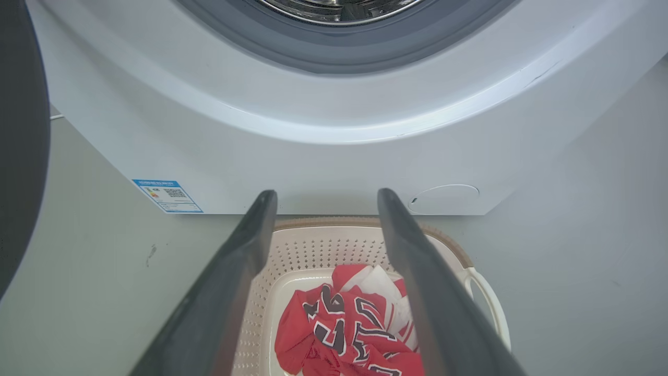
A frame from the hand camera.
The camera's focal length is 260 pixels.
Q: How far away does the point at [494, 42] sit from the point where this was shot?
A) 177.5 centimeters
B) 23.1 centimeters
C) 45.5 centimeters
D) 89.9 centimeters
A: B)
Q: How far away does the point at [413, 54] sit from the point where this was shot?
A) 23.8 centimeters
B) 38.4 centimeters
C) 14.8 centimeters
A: A)
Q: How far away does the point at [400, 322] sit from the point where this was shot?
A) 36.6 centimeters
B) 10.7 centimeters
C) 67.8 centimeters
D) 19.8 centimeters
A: A)
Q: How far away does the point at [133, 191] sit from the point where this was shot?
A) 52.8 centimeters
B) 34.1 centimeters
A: A)
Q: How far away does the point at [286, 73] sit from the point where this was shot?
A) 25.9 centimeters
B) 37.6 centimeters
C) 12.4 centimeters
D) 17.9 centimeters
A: A)
